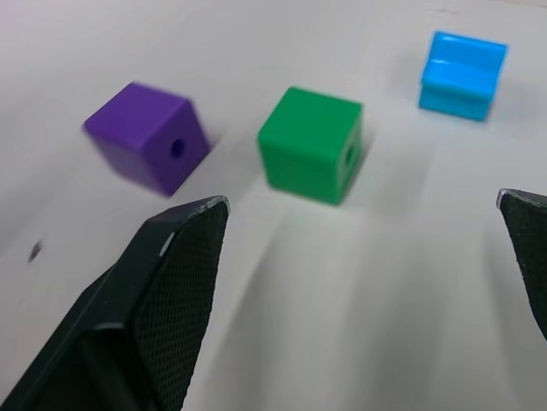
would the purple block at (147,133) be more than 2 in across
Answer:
no
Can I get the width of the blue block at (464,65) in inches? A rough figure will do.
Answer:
1 in
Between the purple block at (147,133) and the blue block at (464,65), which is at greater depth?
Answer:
the blue block
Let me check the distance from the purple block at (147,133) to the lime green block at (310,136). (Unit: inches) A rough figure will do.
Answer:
2 in
